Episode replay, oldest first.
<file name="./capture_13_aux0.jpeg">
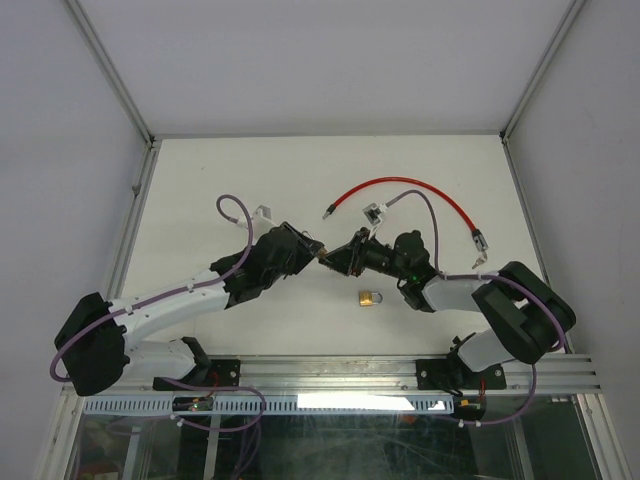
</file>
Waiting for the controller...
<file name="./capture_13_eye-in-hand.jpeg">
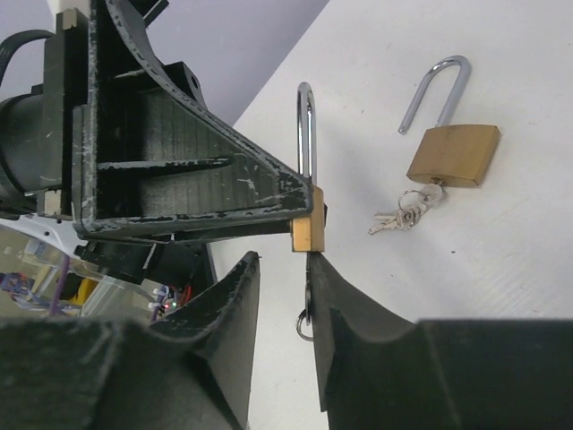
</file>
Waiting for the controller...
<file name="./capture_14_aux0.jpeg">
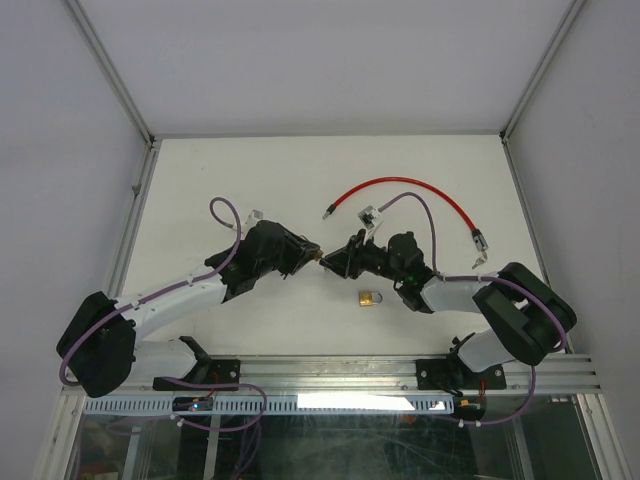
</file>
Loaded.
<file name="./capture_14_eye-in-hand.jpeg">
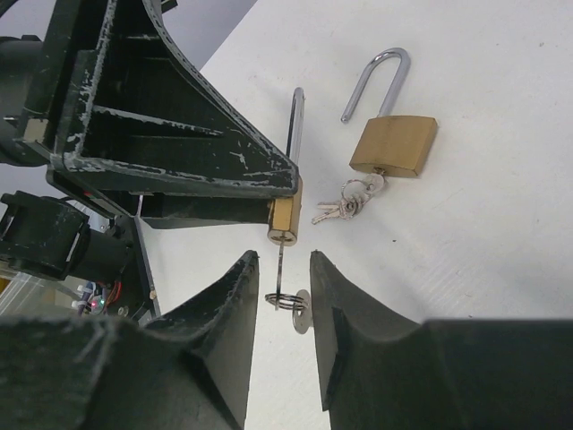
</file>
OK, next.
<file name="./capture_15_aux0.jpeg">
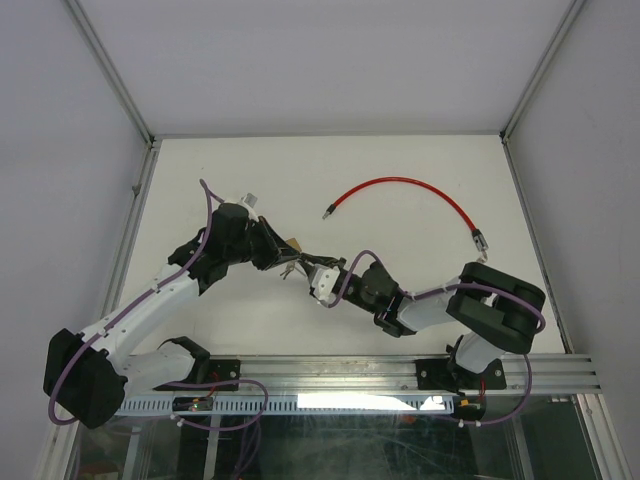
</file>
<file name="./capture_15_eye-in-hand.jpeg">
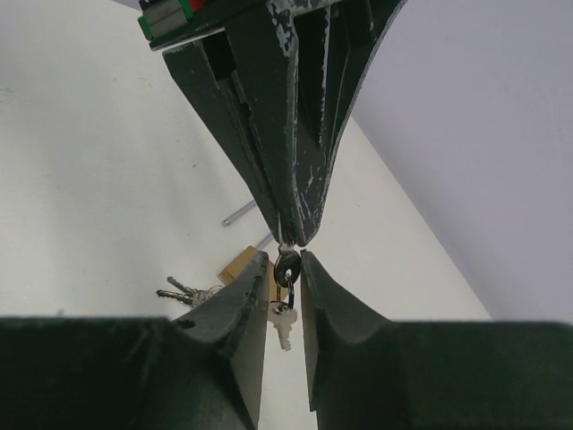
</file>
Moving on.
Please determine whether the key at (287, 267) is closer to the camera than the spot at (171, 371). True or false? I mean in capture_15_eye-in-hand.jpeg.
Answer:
false
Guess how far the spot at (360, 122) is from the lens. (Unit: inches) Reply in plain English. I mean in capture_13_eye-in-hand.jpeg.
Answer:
The distance from the camera to the spot at (360, 122) is 14.9 inches.
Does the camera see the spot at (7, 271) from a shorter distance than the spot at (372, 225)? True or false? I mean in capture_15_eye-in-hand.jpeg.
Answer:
true
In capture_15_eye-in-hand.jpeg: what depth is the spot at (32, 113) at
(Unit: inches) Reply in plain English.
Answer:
The range from the camera to the spot at (32, 113) is 11.4 inches.
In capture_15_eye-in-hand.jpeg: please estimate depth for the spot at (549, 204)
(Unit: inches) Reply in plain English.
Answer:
The spot at (549, 204) has a depth from the camera of 20.4 inches.
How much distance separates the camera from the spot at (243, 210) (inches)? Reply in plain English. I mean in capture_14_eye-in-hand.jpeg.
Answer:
The estimated depth of the spot at (243, 210) from the camera is 6.6 inches.
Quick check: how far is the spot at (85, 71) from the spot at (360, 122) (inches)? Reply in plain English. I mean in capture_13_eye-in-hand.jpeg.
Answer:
As the crow flies, the spot at (85, 71) to the spot at (360, 122) is 11.3 inches.
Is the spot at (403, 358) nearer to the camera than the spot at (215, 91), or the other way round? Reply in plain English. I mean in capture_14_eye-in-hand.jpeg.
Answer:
Comparing the spot at (215, 91) with the spot at (403, 358), the nearer to the camera is the spot at (403, 358).
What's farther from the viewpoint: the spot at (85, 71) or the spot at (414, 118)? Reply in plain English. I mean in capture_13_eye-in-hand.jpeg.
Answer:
Depth comparison of the spot at (85, 71) and the spot at (414, 118): the farther is the spot at (414, 118).
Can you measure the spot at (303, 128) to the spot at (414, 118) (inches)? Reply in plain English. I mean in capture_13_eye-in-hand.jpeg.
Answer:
The distance from the spot at (303, 128) to the spot at (414, 118) is 8.5 inches.
